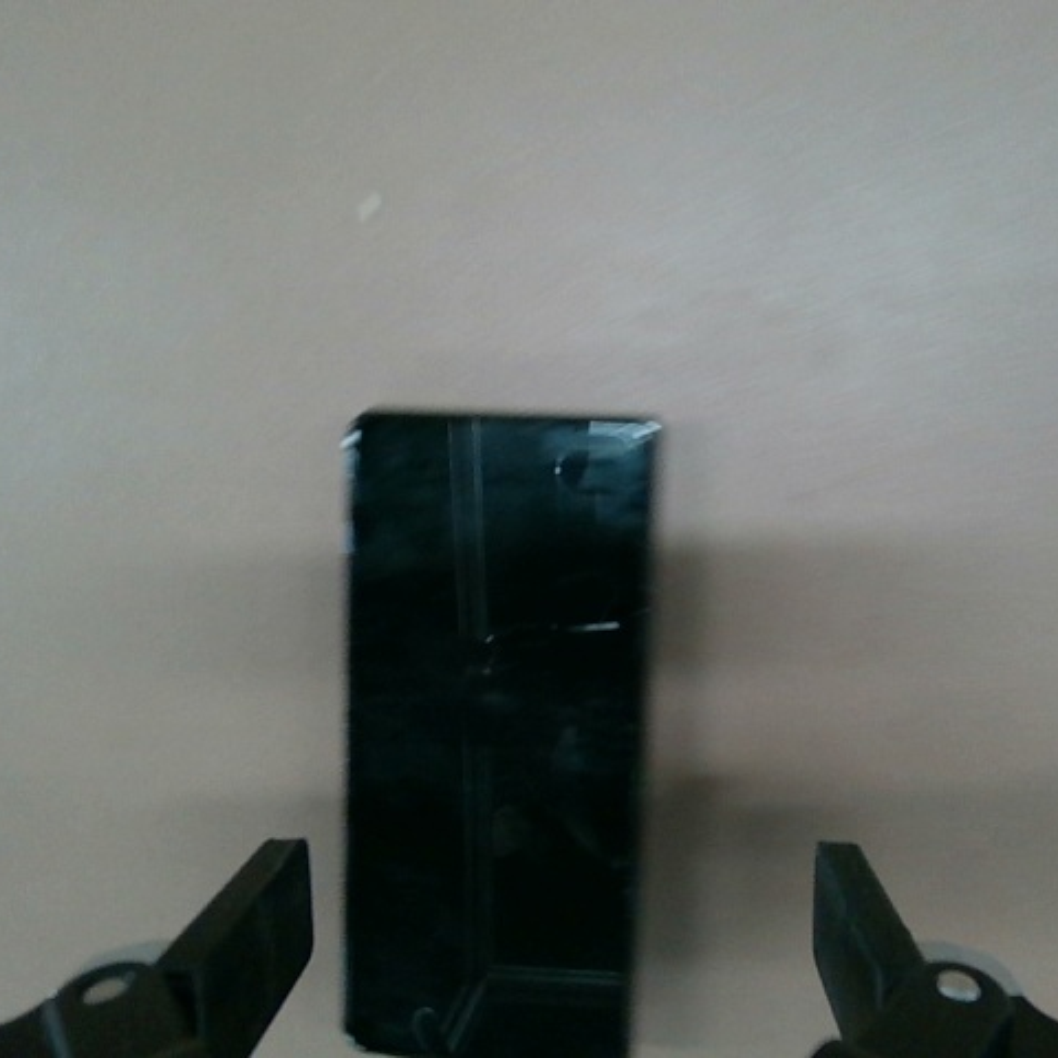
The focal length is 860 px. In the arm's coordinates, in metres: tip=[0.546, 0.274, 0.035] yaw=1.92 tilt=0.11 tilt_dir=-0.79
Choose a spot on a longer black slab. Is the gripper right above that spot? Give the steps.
Longer black slab: at (501, 527)
Going straight down, the gripper lands at: (577, 820)
Offset right in the image ≈ -0.015 m
Offset up in the image ≈ 0.062 m
Image right, in the arm's axes = (cos(yaw), sin(yaw)) = (cos(1.92), sin(1.92)) = (-0.342, 0.940)
Image up, in the arm's axes = (-sin(yaw), cos(yaw)) = (-0.940, -0.342)
Move = offset right × image right + offset up × image up = -0.015 × (-0.342, 0.940) + 0.062 × (-0.940, -0.342) = (-0.053, -0.035) m
Goal = tip + move = (0.546, 0.274) + (-0.053, -0.035) = (0.493, 0.239) m
Distance to move = √((-0.053)² + (-0.035)²) = 0.064 m
Lined up (within 0.02 m)? 0.064 ≥ 0.02, so no
